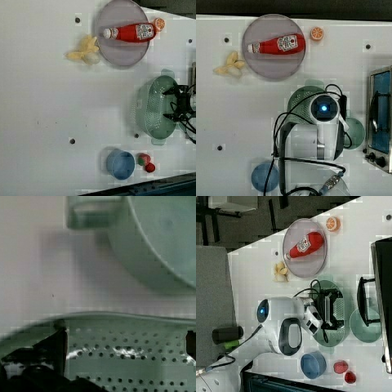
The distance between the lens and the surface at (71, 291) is 20.1 cm.
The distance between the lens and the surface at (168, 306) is 21.6 cm.
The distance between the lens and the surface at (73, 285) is 20.1 cm.
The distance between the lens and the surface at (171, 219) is 22.6 cm.
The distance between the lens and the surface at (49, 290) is 19.8 cm.
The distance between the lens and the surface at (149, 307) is 21.4 cm.
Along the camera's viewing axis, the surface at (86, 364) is 19.2 cm out.
